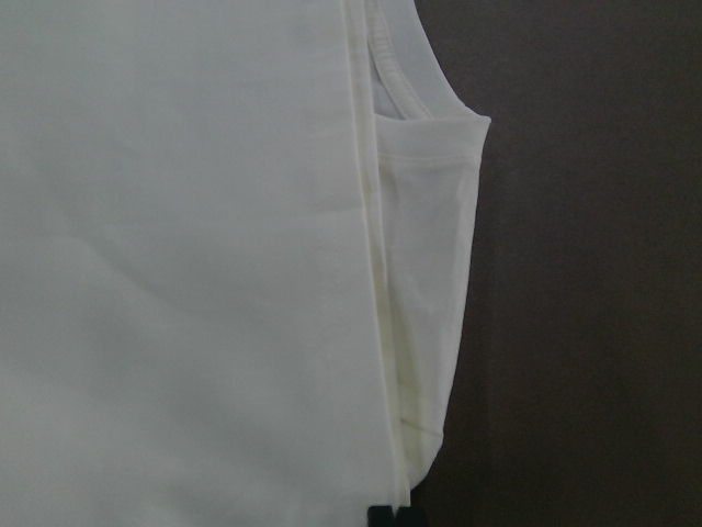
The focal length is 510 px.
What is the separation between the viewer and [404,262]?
20.0cm

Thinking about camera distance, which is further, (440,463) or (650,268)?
(650,268)

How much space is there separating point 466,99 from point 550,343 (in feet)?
0.383

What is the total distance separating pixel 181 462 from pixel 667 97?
0.260 metres

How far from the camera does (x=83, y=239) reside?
0.206 m

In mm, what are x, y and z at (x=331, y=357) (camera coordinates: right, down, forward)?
(-8, 35, 186)

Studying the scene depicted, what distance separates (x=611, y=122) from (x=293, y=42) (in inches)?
6.03

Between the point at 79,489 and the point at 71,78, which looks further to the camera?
the point at 71,78

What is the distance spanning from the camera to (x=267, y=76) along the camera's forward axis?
0.237 meters

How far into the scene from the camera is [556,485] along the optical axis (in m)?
0.172

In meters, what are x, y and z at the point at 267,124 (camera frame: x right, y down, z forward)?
(-0.038, -0.061, 0.226)

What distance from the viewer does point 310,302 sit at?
0.194m

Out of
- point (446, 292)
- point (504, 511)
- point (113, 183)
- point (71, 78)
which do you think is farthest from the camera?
point (71, 78)

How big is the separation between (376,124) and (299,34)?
6.5 cm

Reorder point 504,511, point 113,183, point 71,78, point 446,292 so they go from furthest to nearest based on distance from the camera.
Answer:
point 71,78
point 113,183
point 446,292
point 504,511

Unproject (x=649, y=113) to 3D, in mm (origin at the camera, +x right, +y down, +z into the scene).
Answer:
(137, -68, 233)

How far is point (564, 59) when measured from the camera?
245 millimetres

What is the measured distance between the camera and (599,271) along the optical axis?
203 mm

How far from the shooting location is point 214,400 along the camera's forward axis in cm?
18.1

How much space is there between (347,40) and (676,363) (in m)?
0.199

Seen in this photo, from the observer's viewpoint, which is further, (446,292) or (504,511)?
(446,292)

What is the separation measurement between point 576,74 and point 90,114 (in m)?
0.227

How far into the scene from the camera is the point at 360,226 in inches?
8.11
